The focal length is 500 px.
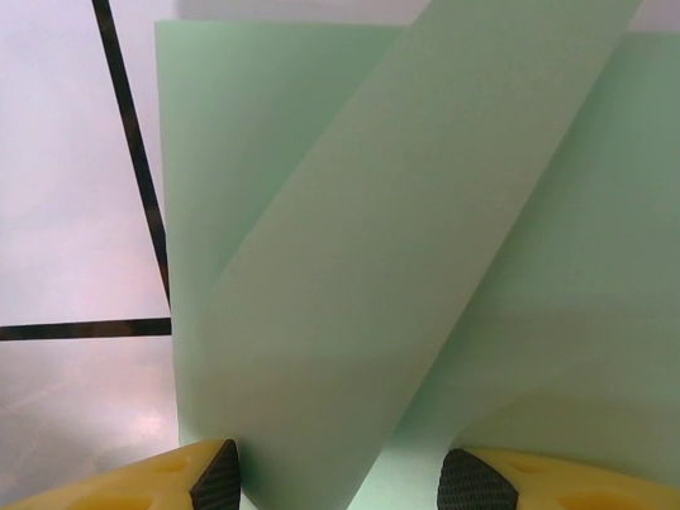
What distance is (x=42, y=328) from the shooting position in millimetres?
109

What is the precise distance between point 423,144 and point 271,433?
55mm

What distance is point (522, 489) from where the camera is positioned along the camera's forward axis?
6.7cm

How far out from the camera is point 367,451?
0.083m

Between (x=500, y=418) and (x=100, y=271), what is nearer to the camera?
(x=500, y=418)

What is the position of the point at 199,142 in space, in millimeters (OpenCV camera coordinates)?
(-23, -18, 82)

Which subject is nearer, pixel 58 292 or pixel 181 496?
pixel 181 496

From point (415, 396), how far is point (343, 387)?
12mm

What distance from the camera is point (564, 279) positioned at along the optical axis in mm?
65

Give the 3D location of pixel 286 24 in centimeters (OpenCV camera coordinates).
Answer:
(-0.8, -3.3, 7.3)

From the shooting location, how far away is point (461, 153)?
6.6 cm

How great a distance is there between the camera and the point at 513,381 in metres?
0.071

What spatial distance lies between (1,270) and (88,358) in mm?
28

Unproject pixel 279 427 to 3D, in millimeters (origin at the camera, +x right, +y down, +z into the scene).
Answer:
(-11, 30, 86)

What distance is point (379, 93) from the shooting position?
6.8cm

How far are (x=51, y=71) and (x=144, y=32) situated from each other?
2.3 cm

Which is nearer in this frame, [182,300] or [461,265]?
[461,265]

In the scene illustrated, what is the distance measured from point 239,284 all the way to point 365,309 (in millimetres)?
22

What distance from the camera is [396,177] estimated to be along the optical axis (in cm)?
6.9

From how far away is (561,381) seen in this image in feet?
0.226
